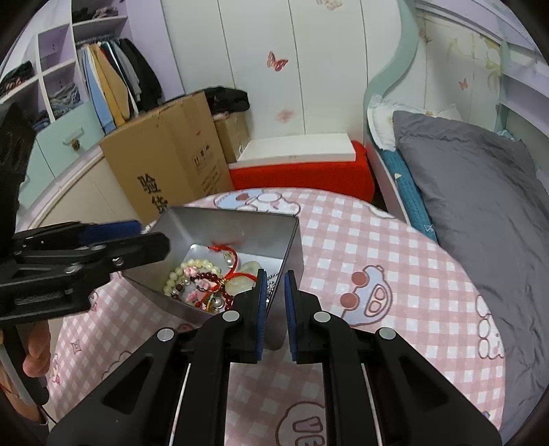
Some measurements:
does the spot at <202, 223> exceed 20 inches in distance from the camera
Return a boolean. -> False
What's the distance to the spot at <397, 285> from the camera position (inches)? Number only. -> 6.8
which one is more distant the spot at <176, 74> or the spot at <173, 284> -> spot at <176, 74>
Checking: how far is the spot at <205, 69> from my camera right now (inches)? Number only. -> 39.6
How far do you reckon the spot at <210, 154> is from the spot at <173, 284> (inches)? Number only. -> 31.1
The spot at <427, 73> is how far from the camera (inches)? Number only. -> 30.3
